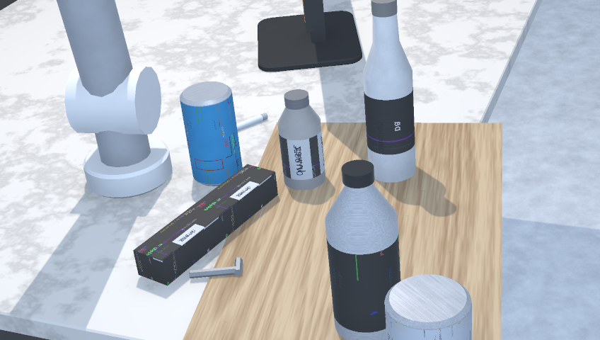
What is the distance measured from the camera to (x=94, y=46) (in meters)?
1.130

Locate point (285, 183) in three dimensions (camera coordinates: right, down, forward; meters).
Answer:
(-0.019, 0.018, 1.213)

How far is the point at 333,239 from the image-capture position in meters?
0.889

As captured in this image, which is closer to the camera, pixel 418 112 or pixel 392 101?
pixel 392 101

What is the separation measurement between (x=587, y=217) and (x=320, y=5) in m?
1.278

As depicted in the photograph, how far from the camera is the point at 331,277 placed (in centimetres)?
92.4

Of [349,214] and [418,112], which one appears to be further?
[418,112]

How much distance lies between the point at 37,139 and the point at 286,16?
52.8 centimetres

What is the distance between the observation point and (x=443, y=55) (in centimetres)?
152.0

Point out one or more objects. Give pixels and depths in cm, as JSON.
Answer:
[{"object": "can", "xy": [211, 132], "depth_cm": 118.8}, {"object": "bottle", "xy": [388, 98], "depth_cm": 113.6}]

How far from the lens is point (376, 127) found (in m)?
1.162

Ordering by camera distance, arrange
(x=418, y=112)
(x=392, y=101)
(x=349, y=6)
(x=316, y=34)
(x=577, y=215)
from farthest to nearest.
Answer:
(x=577, y=215), (x=349, y=6), (x=316, y=34), (x=418, y=112), (x=392, y=101)

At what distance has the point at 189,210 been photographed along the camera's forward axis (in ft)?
3.658

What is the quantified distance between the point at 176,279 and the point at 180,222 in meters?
0.070

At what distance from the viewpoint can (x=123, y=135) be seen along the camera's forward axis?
47.45 inches

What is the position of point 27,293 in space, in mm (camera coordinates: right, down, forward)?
(-305, 138, 1065)

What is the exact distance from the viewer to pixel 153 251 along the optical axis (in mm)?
1048

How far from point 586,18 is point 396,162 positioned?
9.075ft
